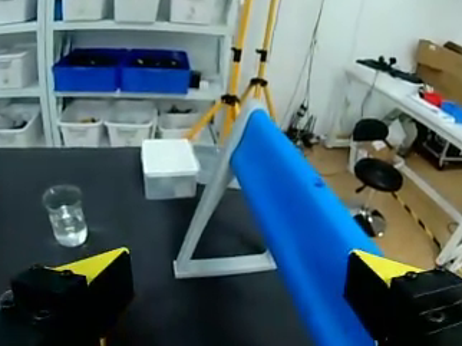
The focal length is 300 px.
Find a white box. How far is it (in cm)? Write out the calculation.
Location: (170, 162)
Endpoints: (142, 169), (198, 169)
Apparent size = 198 - 142 = 56 px
Actual size: about 10.5 cm
Depth = focal length * actual size / apparent size = 300 * 10.5 / 56 = 56.2 cm
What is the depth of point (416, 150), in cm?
297.2
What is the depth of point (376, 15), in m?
2.49
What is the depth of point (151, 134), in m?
1.88
